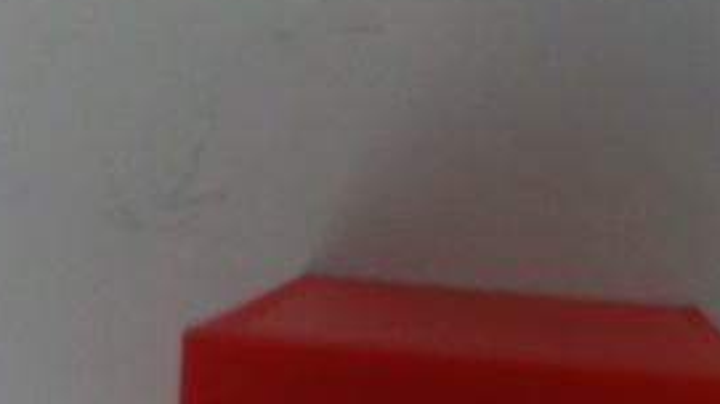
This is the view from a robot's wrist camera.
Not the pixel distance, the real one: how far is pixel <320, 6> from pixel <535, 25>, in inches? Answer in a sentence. The estimated distance from pixel <535, 25> to pixel <320, 6> is 1.0 in.
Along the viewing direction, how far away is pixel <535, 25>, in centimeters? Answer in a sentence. The range from the camera to pixel <535, 25> is 14.6 cm.
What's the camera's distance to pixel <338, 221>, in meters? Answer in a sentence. Pixel <338, 221> is at a depth of 0.148 m.
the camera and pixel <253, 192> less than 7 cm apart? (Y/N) N
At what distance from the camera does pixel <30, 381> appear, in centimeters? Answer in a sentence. Relative to the camera, pixel <30, 381> sits at a depth of 15.3 cm.
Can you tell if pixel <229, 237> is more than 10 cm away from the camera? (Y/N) Y
